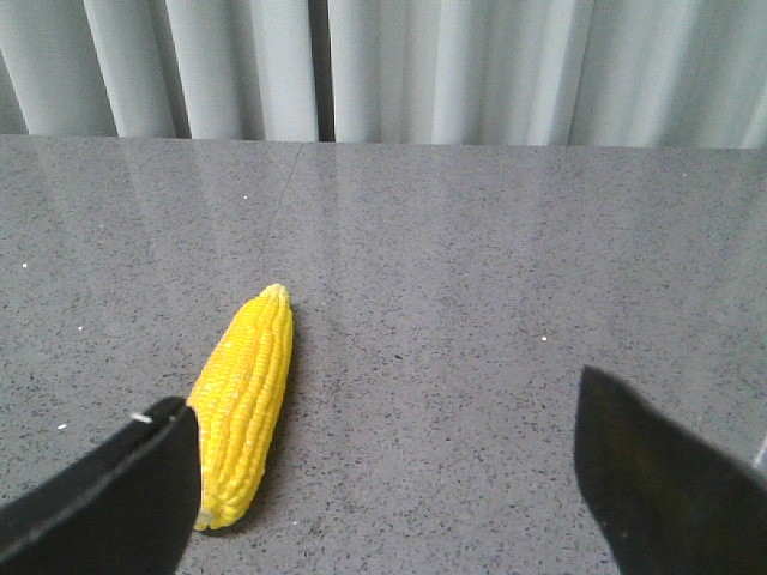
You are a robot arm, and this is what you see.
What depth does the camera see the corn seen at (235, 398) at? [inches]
~12.5 inches
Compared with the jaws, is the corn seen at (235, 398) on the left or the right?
Left
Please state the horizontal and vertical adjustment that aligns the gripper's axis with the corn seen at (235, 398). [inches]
3.2 inches to the left and 4.1 inches down
